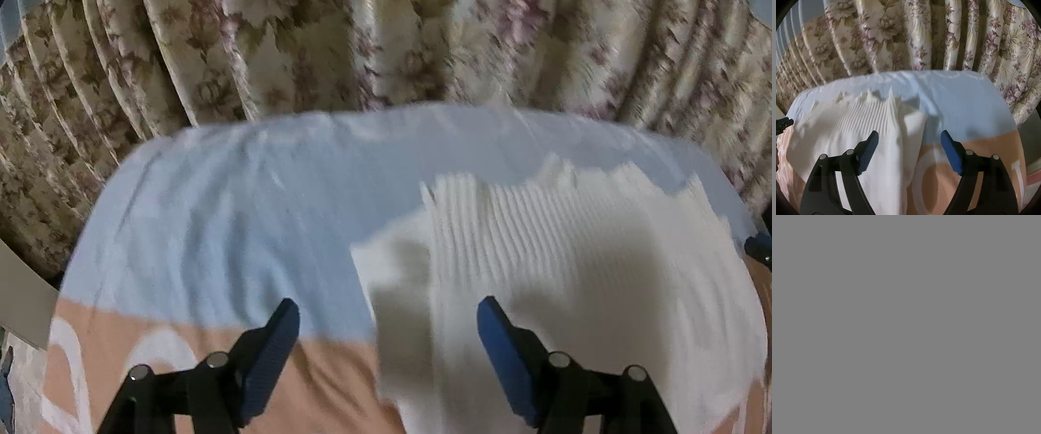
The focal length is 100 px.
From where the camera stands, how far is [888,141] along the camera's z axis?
0.17 metres

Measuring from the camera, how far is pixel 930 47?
37.0cm

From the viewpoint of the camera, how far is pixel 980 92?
23.0 cm

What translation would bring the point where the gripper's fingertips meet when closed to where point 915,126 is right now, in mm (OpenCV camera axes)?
(9, -3, 29)

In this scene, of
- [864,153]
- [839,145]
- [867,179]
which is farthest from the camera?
[839,145]

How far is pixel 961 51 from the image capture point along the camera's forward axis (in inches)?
14.46

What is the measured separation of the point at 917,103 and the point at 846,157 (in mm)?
183

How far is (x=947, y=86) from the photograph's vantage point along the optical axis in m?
0.25

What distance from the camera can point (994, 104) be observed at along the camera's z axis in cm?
20.0

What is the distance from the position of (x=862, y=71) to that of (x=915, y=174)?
0.62 metres

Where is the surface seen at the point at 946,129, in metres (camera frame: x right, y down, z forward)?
(0.071, 0.044, 0.179)

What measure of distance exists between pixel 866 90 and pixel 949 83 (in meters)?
0.24

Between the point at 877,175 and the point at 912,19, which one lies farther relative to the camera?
the point at 912,19

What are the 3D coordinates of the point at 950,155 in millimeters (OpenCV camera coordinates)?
(39, 46, 82)

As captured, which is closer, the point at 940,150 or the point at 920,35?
the point at 940,150

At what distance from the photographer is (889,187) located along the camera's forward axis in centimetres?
11.0

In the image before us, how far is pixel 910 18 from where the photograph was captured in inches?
11.30

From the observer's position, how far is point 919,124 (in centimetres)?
16.1

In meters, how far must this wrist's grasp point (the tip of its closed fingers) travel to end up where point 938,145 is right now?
0.07

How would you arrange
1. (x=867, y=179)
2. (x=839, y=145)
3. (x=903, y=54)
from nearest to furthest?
(x=867, y=179)
(x=839, y=145)
(x=903, y=54)

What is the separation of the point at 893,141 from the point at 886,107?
0.286ft

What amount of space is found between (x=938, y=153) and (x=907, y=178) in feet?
0.22

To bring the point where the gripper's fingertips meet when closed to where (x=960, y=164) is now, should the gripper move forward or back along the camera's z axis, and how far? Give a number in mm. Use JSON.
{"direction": "back", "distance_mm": 68}

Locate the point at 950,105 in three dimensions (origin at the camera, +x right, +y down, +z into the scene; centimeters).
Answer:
(9.1, -0.1, 21.2)

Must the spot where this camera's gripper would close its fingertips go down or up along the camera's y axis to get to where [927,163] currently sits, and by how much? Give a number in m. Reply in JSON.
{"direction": "down", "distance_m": 0.056}

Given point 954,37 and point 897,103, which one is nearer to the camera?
point 897,103

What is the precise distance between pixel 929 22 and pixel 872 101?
0.35m
